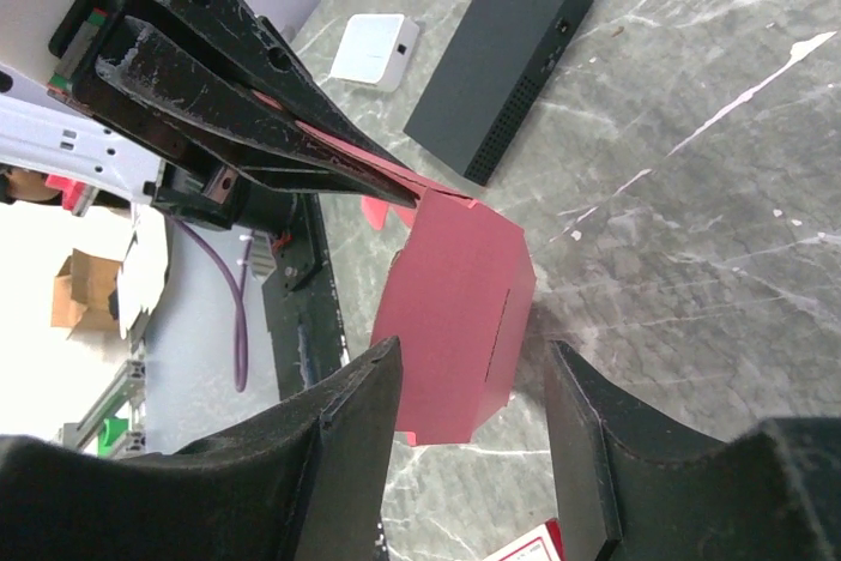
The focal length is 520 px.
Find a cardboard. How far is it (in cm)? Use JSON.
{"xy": [86, 276], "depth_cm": 241.5}
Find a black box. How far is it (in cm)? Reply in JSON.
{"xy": [514, 32], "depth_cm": 38.7}
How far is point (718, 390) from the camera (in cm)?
27.5
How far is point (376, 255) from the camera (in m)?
0.491
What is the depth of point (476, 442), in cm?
37.4
